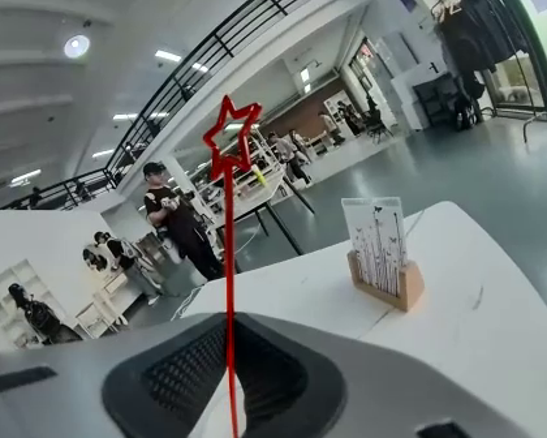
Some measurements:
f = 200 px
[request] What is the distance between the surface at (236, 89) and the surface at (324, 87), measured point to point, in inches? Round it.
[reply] about 119 in
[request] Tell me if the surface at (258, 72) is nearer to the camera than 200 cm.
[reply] no
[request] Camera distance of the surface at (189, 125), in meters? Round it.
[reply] about 3.74 m
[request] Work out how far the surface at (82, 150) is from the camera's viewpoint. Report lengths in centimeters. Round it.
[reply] about 505 cm
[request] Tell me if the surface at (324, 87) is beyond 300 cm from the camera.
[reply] yes
